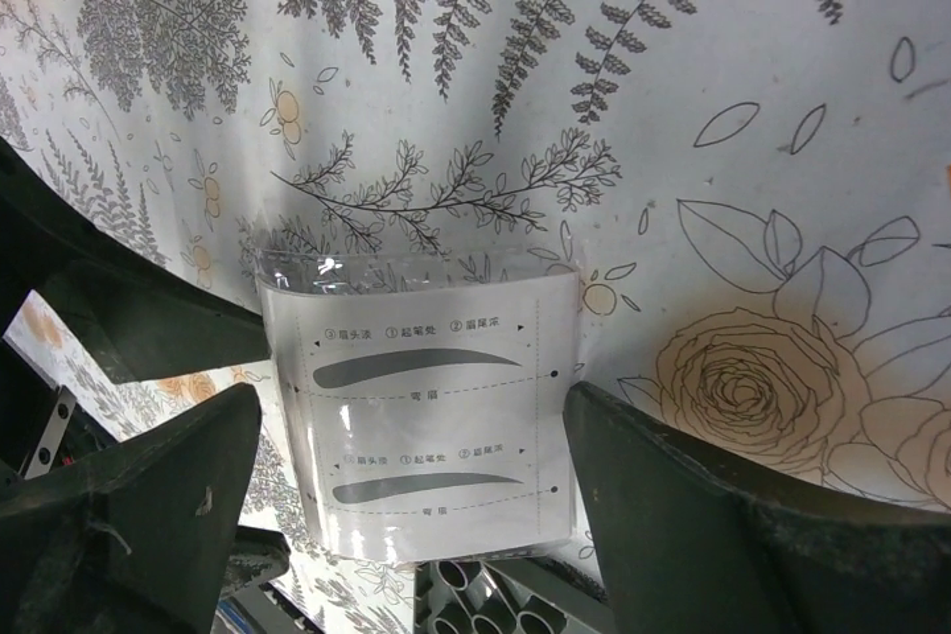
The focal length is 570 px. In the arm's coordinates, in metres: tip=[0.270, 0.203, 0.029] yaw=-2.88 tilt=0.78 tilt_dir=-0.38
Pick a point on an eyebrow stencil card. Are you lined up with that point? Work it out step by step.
Eyebrow stencil card: at (424, 373)
Going straight down, the gripper lands at: (413, 393)
Offset right in the image ≈ 0.007 m
Offset up in the image ≈ 0.011 m
Image right, in the arm's axes = (cos(yaw), sin(yaw)) = (cos(-2.88), sin(-2.88)) = (-0.966, -0.259)
Image up, in the arm's axes = (-sin(yaw), cos(yaw)) = (0.259, -0.966)
Move = offset right × image right + offset up × image up = 0.007 × (-0.966, -0.259) + 0.011 × (0.259, -0.966) = (-0.004, -0.012) m
New position = tip + move = (0.270, 0.203) + (-0.004, -0.012) = (0.266, 0.191) m
Distance to move = √((-0.004)² + (-0.012)²) = 0.013 m
Lined up (within 0.02 m)? 0.013 < 0.02, so yes
